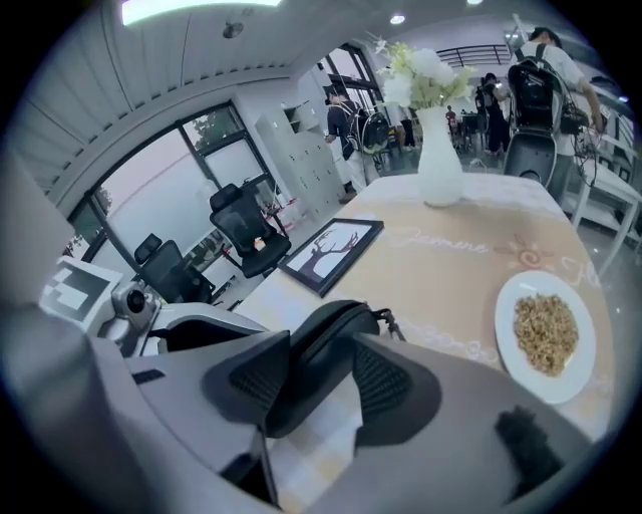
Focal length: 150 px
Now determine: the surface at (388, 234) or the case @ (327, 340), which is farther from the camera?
the surface at (388, 234)
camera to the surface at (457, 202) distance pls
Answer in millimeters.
around 264 millimeters
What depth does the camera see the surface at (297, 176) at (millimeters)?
around 2057 millimeters
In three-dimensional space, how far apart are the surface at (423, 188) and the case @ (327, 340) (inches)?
around 14 inches
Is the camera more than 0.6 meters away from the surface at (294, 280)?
no
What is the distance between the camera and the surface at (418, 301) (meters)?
around 0.16 meters
